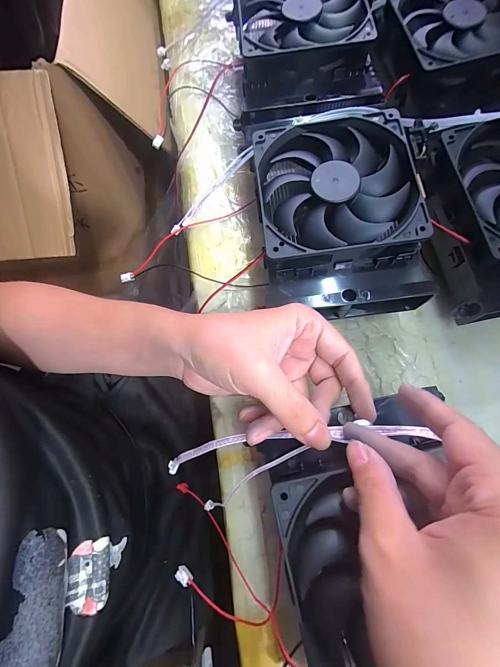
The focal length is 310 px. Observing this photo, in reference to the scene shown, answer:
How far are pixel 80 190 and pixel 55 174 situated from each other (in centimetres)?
16.0

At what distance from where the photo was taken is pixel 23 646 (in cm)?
17.5

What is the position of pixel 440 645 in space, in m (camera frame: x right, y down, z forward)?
(0.060, 0.098, 0.096)

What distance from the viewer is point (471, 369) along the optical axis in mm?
283

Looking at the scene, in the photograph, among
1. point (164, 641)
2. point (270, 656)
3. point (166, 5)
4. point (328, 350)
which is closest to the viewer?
point (328, 350)

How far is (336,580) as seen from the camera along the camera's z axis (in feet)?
0.584

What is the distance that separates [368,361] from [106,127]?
0.493 meters

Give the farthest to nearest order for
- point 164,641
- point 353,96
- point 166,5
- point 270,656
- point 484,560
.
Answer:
point 166,5, point 164,641, point 353,96, point 270,656, point 484,560

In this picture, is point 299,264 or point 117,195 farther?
point 117,195

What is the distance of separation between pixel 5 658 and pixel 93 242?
2.017 ft

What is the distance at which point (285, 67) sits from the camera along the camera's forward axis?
0.937 ft

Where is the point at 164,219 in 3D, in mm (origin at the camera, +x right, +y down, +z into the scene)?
(-117, -156, 422)

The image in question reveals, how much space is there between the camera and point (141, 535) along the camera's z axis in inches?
14.85

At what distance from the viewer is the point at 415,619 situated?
10.4 centimetres

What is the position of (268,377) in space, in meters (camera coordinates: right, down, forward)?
(0.010, 0.025, 0.173)

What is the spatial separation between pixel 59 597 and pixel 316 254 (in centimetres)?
28.7

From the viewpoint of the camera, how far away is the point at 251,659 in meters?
0.225

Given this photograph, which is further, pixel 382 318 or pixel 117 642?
pixel 117 642

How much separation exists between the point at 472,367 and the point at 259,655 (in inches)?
11.49

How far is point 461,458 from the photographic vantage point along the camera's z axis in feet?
0.432

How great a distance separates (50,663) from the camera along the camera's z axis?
182mm

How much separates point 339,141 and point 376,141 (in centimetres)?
2.9

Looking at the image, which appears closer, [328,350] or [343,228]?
[328,350]
